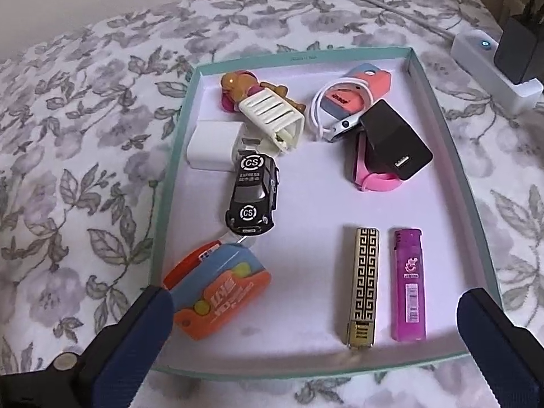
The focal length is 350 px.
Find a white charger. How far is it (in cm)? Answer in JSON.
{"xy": [215, 146], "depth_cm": 27.3}
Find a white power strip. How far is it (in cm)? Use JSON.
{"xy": [482, 63], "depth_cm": 32.4}
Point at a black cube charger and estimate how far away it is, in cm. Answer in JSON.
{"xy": [396, 141], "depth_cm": 23.0}
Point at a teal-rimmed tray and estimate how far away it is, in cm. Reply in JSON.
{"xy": [437, 204], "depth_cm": 26.1}
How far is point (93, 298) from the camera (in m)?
0.234
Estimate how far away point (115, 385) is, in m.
0.065
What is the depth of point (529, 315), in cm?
20.6
